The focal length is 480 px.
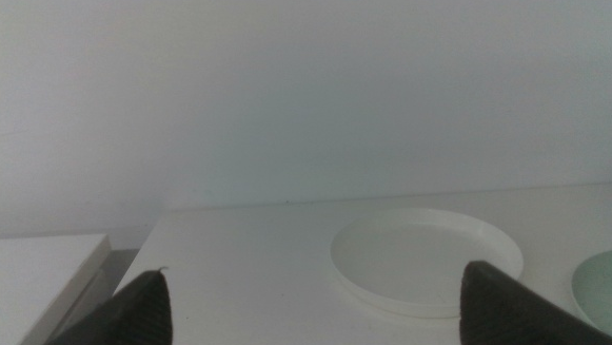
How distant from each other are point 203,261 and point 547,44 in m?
0.48

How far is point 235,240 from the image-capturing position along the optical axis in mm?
562

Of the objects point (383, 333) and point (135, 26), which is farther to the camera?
point (135, 26)

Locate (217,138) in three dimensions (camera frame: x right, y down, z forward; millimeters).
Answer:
(-116, -44, 624)

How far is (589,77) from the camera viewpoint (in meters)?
0.60

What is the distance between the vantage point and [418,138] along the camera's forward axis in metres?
0.62

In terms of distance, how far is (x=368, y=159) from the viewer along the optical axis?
2.080ft

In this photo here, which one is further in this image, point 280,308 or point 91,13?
point 91,13

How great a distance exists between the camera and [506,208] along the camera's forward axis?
0.58 meters

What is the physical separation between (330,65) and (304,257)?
239 mm

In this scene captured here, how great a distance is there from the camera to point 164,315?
0.11 m

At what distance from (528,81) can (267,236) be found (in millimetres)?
375

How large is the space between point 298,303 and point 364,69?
30.3 cm

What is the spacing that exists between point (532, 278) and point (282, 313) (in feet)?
0.77

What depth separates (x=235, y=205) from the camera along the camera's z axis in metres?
0.66

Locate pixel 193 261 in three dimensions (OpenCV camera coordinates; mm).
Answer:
(-124, 98, 524)

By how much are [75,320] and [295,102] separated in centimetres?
34.6

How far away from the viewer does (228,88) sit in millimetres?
600

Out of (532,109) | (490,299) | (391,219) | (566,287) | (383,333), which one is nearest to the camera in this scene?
(490,299)

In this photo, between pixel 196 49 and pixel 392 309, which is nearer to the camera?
pixel 392 309

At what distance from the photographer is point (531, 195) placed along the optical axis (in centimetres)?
61.2

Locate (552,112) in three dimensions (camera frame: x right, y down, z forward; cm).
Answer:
(31.4, -7.6, 61.2)

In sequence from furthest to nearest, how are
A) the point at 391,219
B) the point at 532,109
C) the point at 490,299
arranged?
the point at 532,109
the point at 391,219
the point at 490,299
